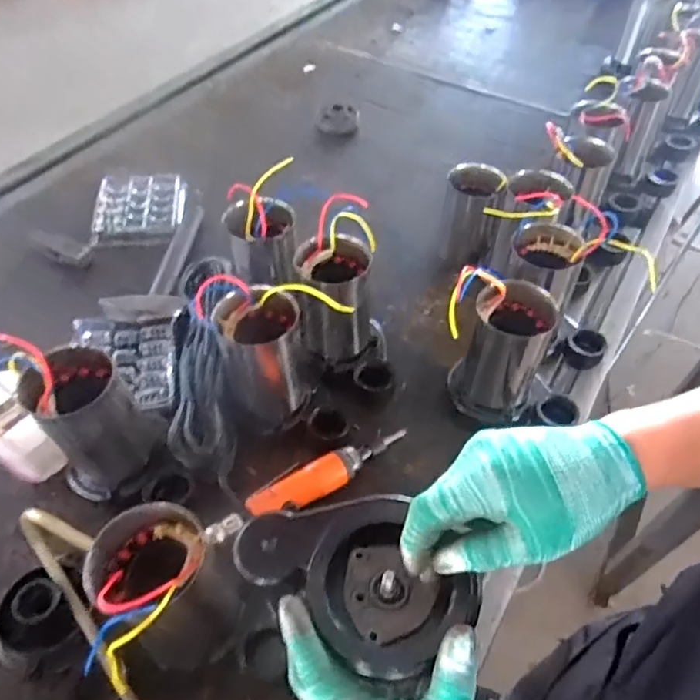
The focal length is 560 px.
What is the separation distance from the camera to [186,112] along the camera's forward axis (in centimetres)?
125.6

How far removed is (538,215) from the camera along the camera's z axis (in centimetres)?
72.0

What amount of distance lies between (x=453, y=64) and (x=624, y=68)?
0.38 m

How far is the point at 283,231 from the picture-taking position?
29.18 inches

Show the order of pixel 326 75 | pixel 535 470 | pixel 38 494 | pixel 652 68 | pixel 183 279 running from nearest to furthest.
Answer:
1. pixel 535 470
2. pixel 38 494
3. pixel 183 279
4. pixel 652 68
5. pixel 326 75

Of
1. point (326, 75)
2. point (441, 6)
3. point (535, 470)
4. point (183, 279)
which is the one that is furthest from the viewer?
point (441, 6)

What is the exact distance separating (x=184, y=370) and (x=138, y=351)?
8.1 cm

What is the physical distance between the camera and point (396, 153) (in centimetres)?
117.1

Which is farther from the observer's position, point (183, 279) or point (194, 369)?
point (183, 279)

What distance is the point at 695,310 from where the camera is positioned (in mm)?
2020

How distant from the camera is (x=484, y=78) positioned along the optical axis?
132.5cm

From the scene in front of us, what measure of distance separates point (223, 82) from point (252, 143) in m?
0.14

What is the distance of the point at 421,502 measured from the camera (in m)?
0.33

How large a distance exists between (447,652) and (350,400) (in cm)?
43.5

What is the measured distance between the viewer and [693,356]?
158.9cm

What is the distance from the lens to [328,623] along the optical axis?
13.80 inches

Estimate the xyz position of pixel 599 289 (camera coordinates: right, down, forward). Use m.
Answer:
(0.382, -0.091, 0.848)

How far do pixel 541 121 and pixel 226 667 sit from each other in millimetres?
1151

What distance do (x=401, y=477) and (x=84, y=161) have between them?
0.95m

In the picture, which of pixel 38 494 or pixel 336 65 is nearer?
pixel 38 494

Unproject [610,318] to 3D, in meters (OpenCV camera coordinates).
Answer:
(0.387, -0.046, 0.819)

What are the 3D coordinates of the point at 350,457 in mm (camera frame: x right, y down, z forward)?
(1, 128, 658)

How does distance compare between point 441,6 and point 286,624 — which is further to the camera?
point 441,6
